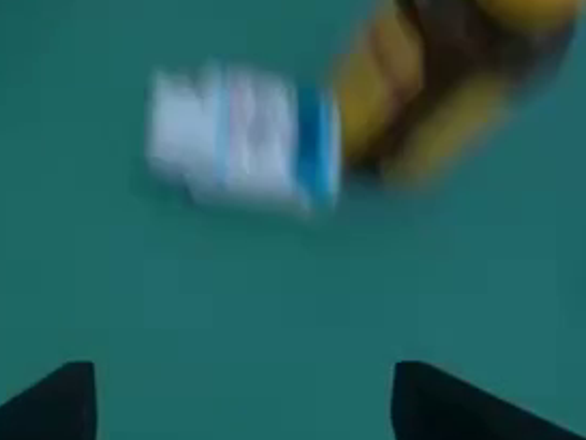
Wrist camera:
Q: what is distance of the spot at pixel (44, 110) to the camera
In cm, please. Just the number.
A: 31.2
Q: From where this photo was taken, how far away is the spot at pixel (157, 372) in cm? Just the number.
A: 28.9
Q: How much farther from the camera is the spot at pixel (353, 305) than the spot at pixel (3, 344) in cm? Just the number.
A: 6.1
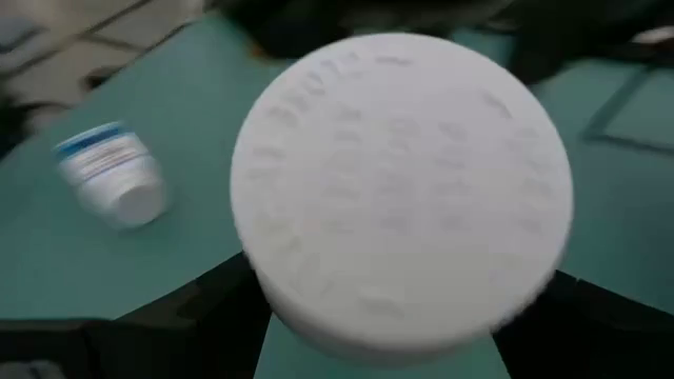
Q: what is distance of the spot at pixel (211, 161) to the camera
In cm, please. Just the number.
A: 31.4
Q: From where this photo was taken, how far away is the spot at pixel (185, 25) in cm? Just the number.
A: 48.4
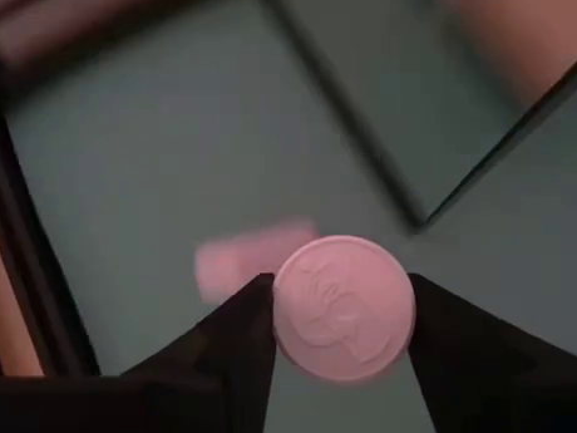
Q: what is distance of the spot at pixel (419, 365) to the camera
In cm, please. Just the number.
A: 9.1
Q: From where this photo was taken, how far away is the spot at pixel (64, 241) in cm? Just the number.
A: 25.9
